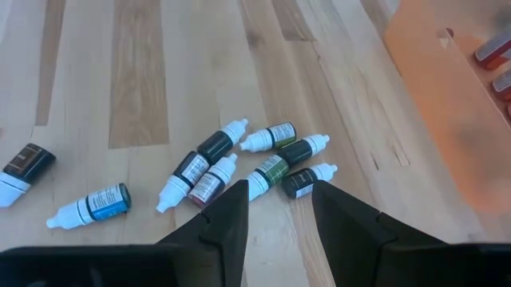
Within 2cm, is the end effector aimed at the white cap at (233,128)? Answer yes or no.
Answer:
No.
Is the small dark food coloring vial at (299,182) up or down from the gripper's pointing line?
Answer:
Down.
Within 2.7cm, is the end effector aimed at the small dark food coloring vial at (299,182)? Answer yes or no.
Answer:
No.
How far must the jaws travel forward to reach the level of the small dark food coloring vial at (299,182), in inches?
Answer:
3.2in.
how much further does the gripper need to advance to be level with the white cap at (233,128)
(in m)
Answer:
0.108m.
